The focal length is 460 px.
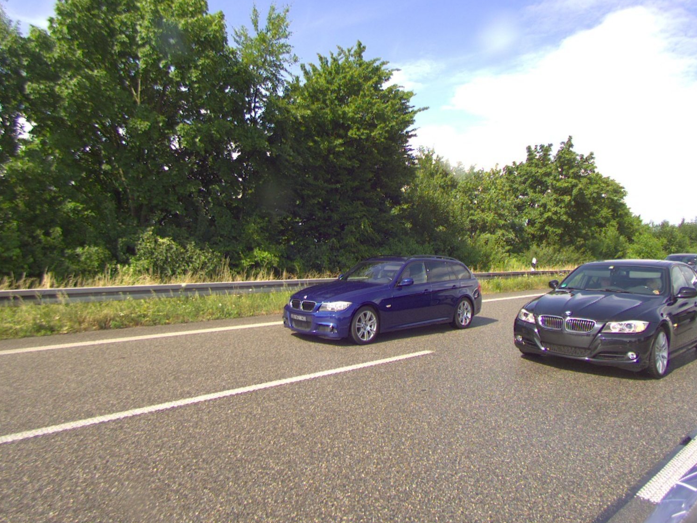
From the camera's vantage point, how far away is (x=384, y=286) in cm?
805

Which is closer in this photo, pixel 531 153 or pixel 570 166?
pixel 570 166

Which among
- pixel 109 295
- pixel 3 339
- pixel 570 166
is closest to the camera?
pixel 3 339

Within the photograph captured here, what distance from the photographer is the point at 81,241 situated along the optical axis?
12775mm

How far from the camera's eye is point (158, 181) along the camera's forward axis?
540 inches

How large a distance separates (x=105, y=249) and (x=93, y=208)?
1.69m

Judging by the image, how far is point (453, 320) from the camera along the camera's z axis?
30.2 feet

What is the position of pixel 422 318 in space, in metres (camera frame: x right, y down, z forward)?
(1.34, 0.99, 8.54)

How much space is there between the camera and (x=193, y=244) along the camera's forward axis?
44.0 ft

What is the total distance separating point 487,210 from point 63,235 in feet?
77.7

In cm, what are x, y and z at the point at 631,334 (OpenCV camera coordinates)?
(334, 83, 574)

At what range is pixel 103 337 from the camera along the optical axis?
303 inches

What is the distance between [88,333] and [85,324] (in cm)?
48

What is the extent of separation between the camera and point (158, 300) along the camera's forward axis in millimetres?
9912

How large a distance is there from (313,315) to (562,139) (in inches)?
1151

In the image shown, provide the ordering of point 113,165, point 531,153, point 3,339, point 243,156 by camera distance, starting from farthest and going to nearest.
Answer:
point 531,153
point 243,156
point 113,165
point 3,339

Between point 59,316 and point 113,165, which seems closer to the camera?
point 59,316

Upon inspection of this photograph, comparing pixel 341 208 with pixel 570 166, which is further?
pixel 570 166

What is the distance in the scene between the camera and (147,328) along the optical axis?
8794 millimetres

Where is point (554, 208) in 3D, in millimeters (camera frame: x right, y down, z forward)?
(12988, -3218, 30227)

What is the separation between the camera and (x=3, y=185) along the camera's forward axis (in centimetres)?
1104

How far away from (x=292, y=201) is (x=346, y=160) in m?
2.43

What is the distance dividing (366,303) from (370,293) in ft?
0.86
